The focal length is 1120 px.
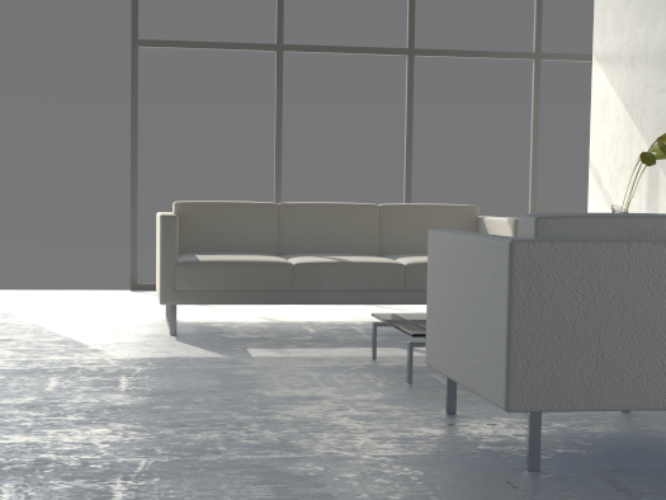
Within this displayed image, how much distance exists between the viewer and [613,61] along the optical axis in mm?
7075

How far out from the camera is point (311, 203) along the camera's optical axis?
618cm

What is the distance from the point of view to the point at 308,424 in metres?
3.42

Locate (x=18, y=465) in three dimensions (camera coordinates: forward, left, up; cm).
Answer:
(284, 80, -55)

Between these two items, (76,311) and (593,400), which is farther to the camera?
(76,311)

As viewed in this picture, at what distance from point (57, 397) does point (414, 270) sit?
235cm

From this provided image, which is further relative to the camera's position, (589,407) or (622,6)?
(622,6)

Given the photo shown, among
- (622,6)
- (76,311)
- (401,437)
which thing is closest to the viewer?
(401,437)

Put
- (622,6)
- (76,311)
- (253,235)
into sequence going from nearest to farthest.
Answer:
(253,235), (76,311), (622,6)

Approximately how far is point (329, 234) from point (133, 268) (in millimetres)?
2247

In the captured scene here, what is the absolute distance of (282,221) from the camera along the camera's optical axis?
6.15 meters

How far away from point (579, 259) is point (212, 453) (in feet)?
3.58

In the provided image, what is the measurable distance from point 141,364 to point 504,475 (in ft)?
6.85

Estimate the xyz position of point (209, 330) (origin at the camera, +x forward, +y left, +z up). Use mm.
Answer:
(5721, 629, -412)

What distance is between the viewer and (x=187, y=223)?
6.06 meters

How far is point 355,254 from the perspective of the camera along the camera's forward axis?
623 cm

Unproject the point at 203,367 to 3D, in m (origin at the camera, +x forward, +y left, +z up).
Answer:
(4.50, 0.52, -0.47)

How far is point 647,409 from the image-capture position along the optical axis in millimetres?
2921

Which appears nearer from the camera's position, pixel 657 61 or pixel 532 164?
pixel 657 61

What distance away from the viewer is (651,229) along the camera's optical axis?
296cm

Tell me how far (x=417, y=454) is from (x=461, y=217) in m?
3.39

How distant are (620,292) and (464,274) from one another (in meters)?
0.48

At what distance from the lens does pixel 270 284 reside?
18.2ft
